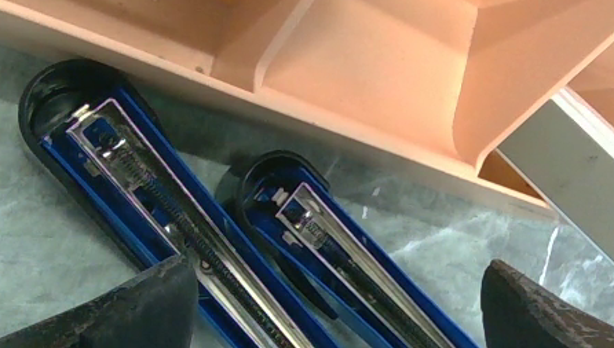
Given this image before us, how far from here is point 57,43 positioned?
0.459ft

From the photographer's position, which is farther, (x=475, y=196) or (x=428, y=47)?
(x=475, y=196)

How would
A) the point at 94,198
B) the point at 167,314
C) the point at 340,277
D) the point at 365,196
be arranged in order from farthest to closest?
the point at 365,196 > the point at 340,277 > the point at 94,198 > the point at 167,314

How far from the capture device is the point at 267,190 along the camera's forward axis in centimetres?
18.8

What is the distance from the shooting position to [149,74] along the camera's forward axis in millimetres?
150

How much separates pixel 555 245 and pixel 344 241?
0.136 meters

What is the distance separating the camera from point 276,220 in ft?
0.605

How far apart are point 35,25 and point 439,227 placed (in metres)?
0.162

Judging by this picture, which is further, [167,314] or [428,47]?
[428,47]

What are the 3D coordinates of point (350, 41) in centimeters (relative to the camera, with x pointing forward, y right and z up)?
(17.8, 1.3, 3.9)

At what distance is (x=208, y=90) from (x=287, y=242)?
0.061m

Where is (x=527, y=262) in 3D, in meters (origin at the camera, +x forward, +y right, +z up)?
(0.264, 0.102, -0.041)

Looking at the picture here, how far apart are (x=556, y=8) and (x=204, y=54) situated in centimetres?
10.4

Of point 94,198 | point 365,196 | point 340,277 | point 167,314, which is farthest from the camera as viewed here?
point 365,196

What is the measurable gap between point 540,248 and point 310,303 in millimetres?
125

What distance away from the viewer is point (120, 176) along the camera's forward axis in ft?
0.515

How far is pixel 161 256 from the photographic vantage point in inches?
6.50

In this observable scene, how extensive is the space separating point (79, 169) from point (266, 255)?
64mm

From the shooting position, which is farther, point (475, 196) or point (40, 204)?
point (475, 196)

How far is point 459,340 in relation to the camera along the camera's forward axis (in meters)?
0.209

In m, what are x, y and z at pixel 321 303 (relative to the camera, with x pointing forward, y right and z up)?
(0.202, 0.005, -0.044)

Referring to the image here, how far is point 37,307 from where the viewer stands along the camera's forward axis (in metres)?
0.164

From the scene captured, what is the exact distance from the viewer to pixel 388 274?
0.199m
